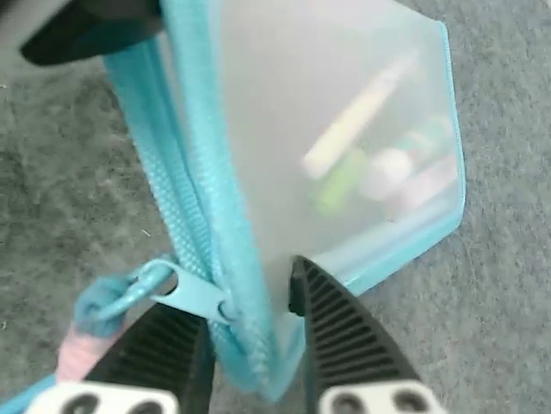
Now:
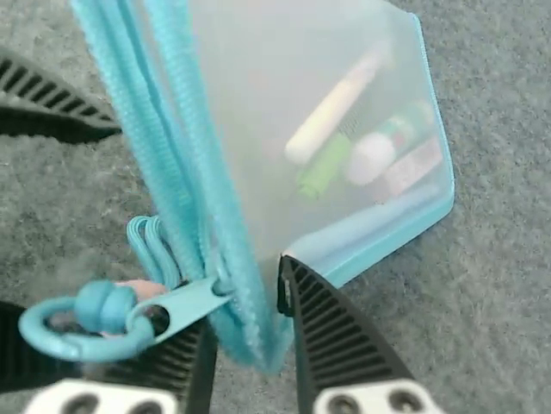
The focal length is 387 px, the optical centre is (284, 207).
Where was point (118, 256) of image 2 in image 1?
[101, 237]
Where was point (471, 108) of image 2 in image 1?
[492, 195]
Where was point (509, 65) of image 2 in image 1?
[535, 165]
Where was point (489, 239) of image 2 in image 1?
[473, 331]
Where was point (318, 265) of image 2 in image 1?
hidden
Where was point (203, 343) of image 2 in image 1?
on the gripper
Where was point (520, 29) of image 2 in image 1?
out of view
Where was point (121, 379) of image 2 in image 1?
on the gripper
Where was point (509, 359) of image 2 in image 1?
out of view
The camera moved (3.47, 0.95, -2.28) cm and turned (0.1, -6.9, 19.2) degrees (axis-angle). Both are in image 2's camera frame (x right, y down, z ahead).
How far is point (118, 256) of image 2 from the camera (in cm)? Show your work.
Match in image 1: (101, 237)
Lens distortion: small
With the camera's turn undone = (101, 237) rotated by (-0.1, 6.9, -19.2) degrees = (173, 285)
Parallax in x = 173 − 118 = 55 px
Pixels from centre = 173 − 284 = -111 px
Depth = (focal length × move right − pixels from centre × move ahead) / parallax = (387 × 3.47 − (-111) × (-2.28)) / 55 = (1342.89 − 253.08) / 55 = 1089.81 / 55 = 19.8 cm
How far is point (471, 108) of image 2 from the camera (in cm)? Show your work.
Match in image 1: (492, 195)
Lens distortion: small
With the camera's turn undone = (492, 195) rotated by (-0.1, 6.9, -19.2) degrees = (538, 114)
Parallax in x = 538 − 471 = 67 px
Pixels from centre = 538 − 284 = 254 px
Depth = (focal length × move right − pixels from centre × move ahead) / parallax = (387 × 3.47 − 254 × (-2.28)) / 67 = (1342.89 − (-579.12)) / 67 = 1922.01 / 67 = 28.7 cm
